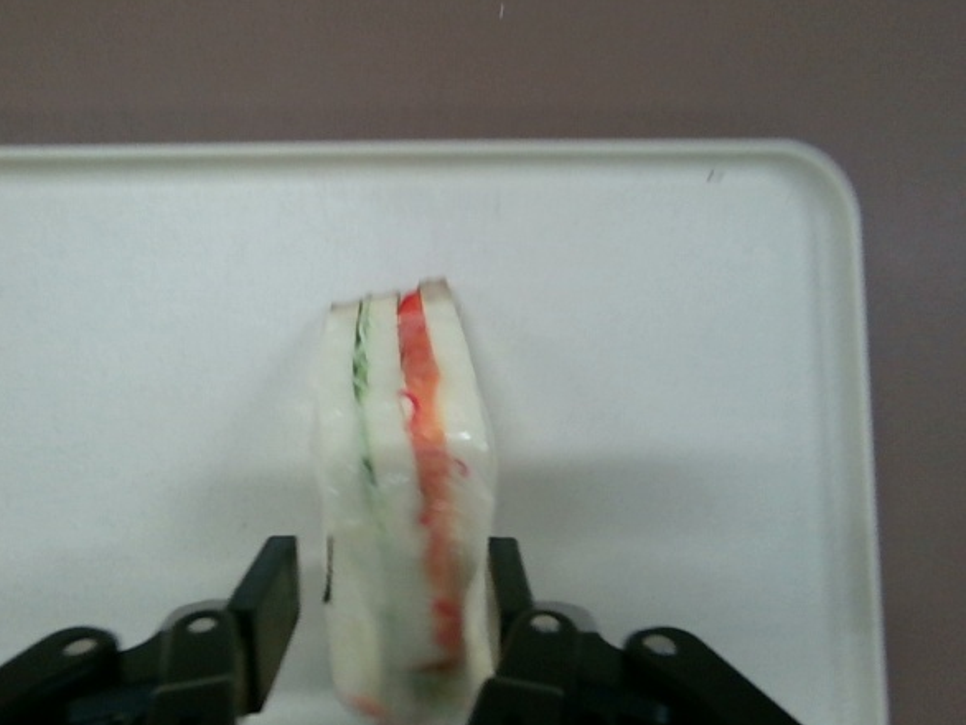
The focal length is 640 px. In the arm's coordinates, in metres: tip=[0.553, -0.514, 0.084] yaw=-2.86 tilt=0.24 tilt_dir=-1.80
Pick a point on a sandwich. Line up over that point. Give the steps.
Sandwich: pixel (407, 505)
Where the gripper would land: (395, 567)
Error right in the image ≈ 0.004 m
Error up in the image ≈ 0.017 m
Image right, in the arm's axes = (cos(yaw), sin(yaw)) = (cos(-2.86), sin(-2.86)) = (-0.961, -0.278)
Image up, in the arm's axes = (-sin(yaw), cos(yaw)) = (0.278, -0.961)
Move = error right · image right + error up · image up = 0.004 · (-0.961, -0.278) + 0.017 · (0.278, -0.961) = (0.001, -0.017) m
New position = tip + move = (0.553, -0.514) + (0.001, -0.017) = (0.554, -0.531) m
Distance to move = √(0.001² + (-0.017)²) = 0.017 m
Lined up already (within 0.02 m)? 0.017 < 0.02, so yes
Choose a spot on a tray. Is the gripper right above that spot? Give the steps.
Tray: pixel (109, 289)
Where the gripper would land: (395, 567)
Error right in the image ≈ -0.100 m
Error up in the image ≈ 0.084 m
Image right, in the arm's axes = (cos(yaw), sin(yaw)) = (cos(-2.86), sin(-2.86)) = (-0.961, -0.278)
Image up, in the arm's axes = (-sin(yaw), cos(yaw)) = (0.278, -0.961)
Move = error right · image right + error up · image up = -0.100 · (-0.961, -0.278) + 0.084 · (0.278, -0.961) = (0.119, -0.053) m
New position = tip + move = (0.553, -0.514) + (0.119, -0.053) = (0.672, -0.567) m
Distance to move = √(0.119² + (-0.053)²) = 0.130 m
Lined up (within 0.02 m)? 0.130 ≥ 0.02, so no
